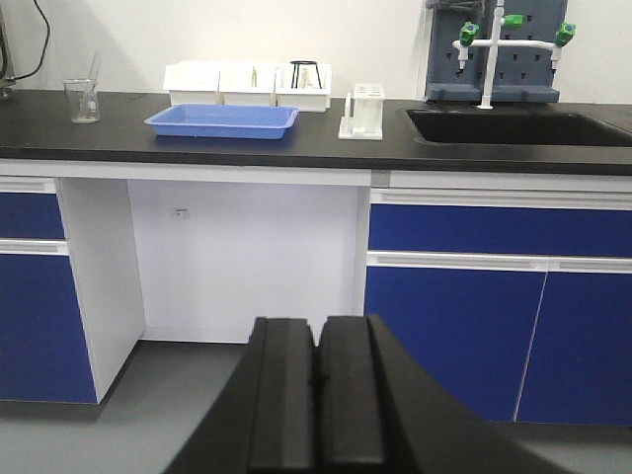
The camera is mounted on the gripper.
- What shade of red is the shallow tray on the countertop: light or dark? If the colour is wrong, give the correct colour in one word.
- Blue
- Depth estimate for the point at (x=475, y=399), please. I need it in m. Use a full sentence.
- Relative to the camera, the point at (x=475, y=399) sits at a depth of 1.198 metres.
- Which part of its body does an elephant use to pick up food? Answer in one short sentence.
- An elephant picks up food with its trunk.
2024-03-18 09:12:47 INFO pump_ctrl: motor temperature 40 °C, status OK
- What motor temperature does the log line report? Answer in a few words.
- 40 °C
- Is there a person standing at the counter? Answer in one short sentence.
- No, nobody is standing at the counter.
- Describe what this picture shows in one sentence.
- A lab-style bench with a dark countertop holds a tray, a beaker and white items, with a sink and green-handled taps on the right and a dark gripper in the foreground.
